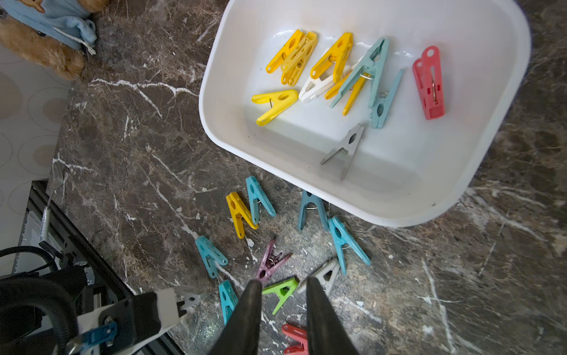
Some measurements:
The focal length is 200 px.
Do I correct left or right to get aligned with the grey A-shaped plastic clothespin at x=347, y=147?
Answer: right
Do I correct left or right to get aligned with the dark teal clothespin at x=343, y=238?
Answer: right
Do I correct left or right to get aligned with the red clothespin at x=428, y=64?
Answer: right
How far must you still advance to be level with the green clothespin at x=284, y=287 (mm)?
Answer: 99
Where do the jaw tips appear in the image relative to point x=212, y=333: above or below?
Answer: above
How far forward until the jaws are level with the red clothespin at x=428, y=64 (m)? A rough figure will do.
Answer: 0.13
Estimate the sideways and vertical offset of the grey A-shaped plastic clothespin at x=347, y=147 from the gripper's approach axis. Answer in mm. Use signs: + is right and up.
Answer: 66, 21
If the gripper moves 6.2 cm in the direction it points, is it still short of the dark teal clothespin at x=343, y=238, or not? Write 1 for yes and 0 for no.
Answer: 1
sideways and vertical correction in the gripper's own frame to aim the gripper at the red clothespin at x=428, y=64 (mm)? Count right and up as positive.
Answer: 122, 92
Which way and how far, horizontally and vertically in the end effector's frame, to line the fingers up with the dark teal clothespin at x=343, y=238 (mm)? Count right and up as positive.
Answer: 63, -60
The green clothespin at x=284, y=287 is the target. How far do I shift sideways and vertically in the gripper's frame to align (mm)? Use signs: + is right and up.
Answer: 1, -136
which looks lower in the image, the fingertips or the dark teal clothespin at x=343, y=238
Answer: the fingertips
